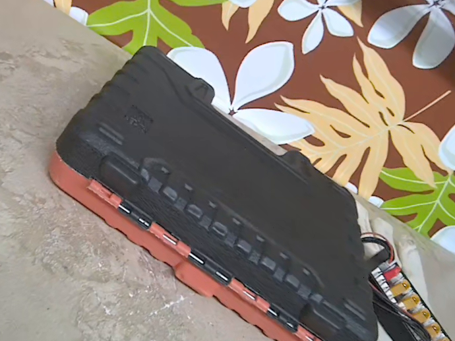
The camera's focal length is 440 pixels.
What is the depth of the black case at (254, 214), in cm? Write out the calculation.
True size ≈ 25.4 cm
Opposite edges: (95, 95), (371, 302)
Apparent size = sqrt((371 - 95)^2 + (302 - 95)^2) = 345 px
Depth = focal length * true size / apparent size = 440 * 25.4 / 345 = 32.4 cm
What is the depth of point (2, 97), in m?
0.362
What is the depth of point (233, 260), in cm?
30.9
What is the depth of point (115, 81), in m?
0.359
